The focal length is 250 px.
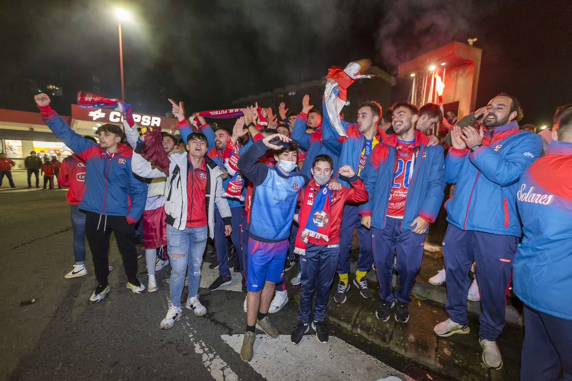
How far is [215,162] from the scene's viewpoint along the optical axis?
166 inches

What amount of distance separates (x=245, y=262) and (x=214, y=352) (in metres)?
1.28

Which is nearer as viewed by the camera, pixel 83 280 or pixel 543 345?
pixel 543 345

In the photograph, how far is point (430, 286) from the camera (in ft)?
12.4

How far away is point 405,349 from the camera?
115 inches

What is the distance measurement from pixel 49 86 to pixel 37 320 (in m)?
29.6

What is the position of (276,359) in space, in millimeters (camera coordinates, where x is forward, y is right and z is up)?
(2795, -108, -1881)

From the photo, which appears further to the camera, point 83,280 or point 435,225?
point 435,225

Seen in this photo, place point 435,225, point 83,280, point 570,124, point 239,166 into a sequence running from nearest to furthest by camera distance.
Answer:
point 570,124, point 239,166, point 83,280, point 435,225

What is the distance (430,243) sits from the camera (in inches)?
213

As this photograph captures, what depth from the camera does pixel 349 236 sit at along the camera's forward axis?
13.0ft

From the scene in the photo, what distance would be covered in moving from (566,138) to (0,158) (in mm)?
21767

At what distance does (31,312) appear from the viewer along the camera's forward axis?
3523mm

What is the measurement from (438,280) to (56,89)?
33.4 metres

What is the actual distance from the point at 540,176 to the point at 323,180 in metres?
1.86

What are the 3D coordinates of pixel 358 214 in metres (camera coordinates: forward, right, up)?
(3.92, 1.12, -0.38)

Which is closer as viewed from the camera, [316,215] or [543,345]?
[543,345]

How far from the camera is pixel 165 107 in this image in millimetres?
30562

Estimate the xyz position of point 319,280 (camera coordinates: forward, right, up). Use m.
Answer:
(3.21, 0.42, -1.15)

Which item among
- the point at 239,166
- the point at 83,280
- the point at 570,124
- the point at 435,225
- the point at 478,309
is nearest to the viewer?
the point at 570,124

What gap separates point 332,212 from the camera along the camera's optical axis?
314 centimetres

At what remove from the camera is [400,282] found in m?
3.28

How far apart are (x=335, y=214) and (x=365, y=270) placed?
54.4 inches
